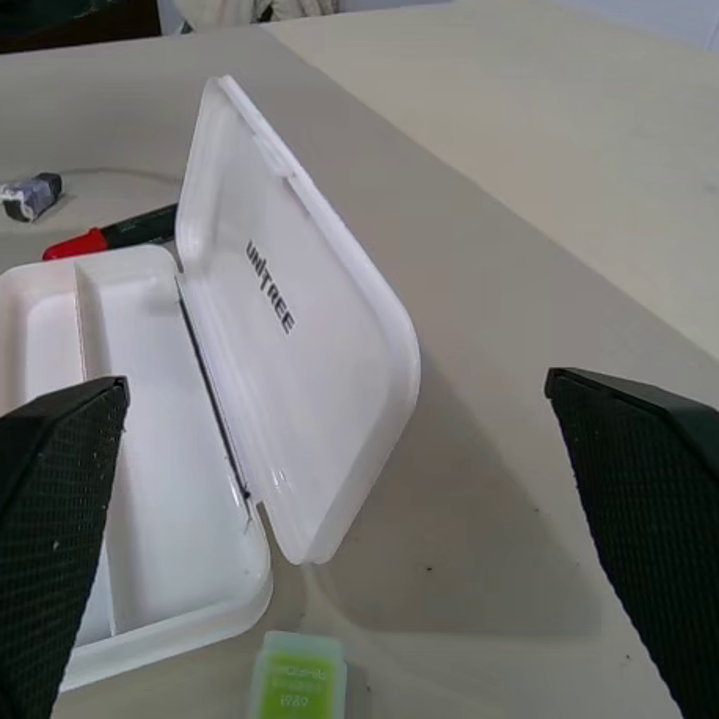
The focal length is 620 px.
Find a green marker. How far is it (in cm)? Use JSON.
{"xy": [297, 680], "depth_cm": 16.5}
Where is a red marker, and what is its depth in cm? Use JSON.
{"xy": [154, 225], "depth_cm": 34.4}
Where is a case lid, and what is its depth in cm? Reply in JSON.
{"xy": [308, 346], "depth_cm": 18.3}
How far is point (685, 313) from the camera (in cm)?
30.6
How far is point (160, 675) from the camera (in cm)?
17.5
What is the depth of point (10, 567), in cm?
6.1
